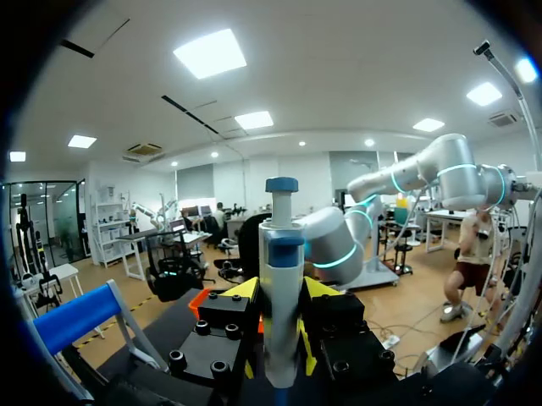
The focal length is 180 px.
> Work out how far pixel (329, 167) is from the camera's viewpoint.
521.0 cm
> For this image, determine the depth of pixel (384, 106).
232.0 cm
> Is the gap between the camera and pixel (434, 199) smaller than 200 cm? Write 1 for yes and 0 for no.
0
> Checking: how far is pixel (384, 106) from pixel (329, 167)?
294.6 cm
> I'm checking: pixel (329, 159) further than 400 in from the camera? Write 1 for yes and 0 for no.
0
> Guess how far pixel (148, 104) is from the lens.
160.0 cm
